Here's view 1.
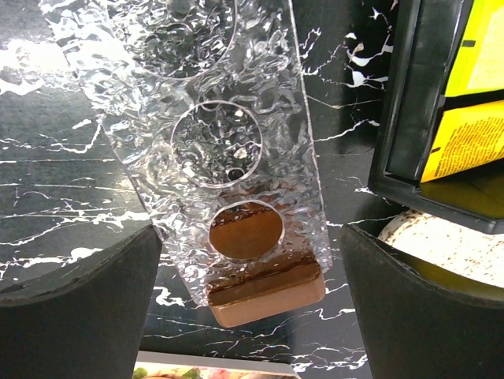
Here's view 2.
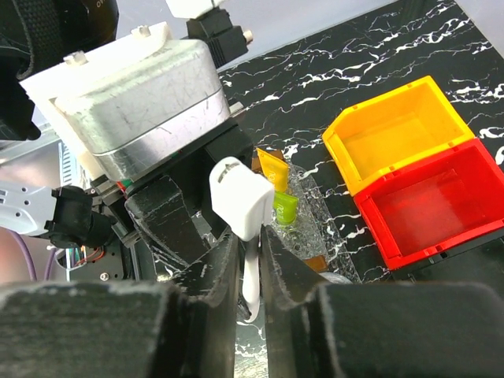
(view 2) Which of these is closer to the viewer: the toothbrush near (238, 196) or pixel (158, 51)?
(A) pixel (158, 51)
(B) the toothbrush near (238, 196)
(A)
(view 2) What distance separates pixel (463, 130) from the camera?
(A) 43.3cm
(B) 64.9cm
(A)
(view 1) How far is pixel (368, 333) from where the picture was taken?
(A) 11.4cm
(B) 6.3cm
(A)
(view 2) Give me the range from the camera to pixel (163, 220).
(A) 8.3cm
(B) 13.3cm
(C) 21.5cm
(B)
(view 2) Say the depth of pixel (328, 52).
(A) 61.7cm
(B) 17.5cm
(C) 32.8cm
(A)
